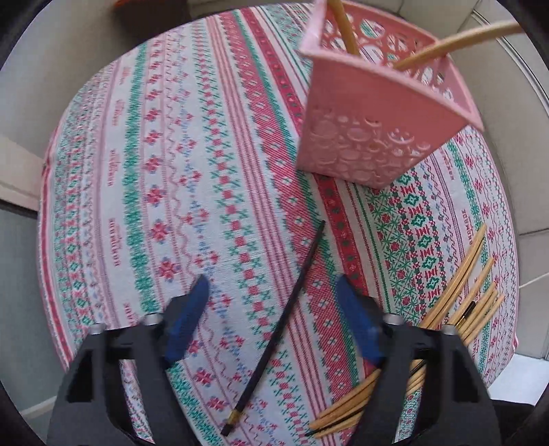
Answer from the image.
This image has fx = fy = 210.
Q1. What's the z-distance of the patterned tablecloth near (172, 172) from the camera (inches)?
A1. 5.9 in.

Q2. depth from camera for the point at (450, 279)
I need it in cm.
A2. 13.6 cm.

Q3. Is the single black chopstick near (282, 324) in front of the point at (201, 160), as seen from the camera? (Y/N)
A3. Y.

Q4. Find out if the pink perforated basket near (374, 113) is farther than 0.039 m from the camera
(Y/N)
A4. Y.

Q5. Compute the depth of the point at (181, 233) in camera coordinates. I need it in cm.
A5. 14.2 cm.

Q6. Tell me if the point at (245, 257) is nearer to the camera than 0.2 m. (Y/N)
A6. Y.

